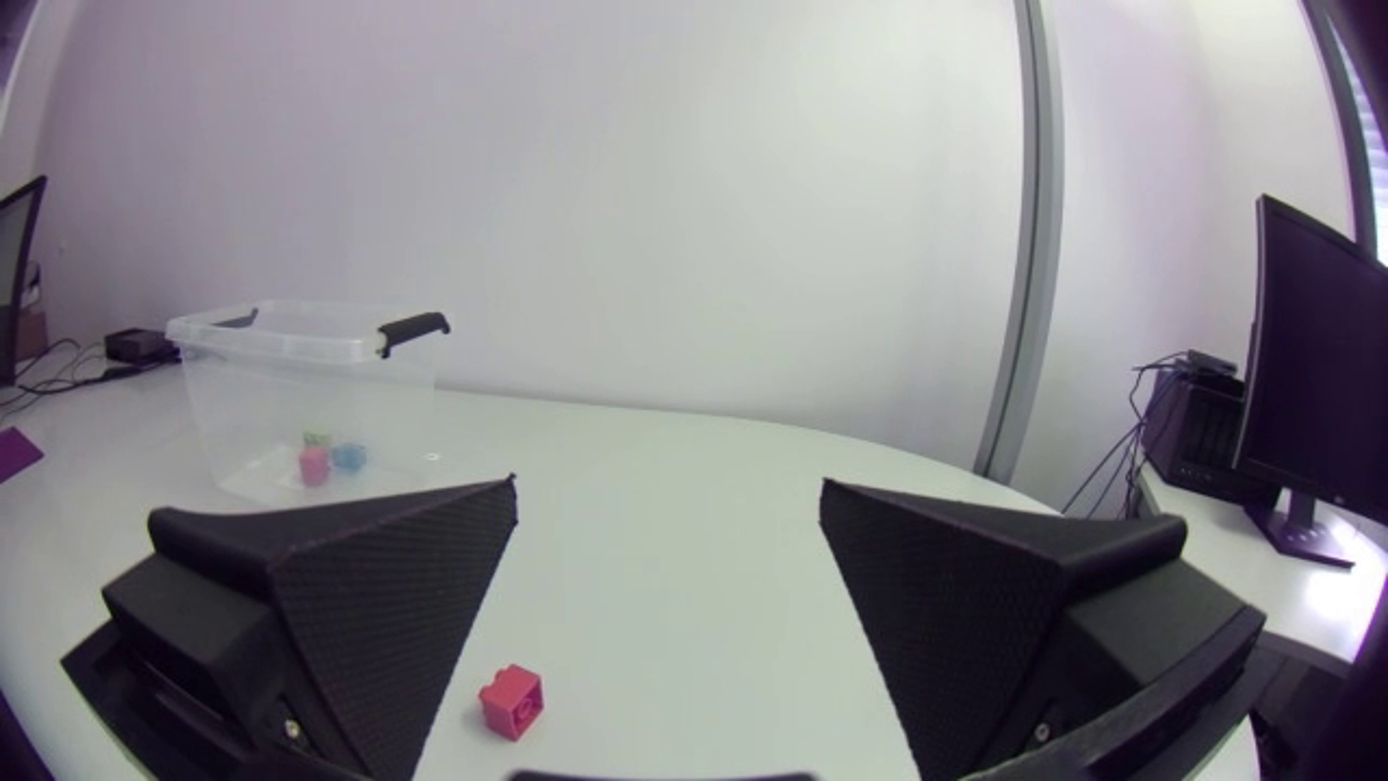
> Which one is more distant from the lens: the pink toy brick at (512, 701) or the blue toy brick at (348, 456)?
The blue toy brick.
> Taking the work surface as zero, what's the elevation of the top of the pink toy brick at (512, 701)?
33 millimeters.
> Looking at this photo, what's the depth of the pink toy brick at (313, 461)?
332 millimeters.
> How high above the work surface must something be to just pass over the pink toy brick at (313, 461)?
78 millimeters.
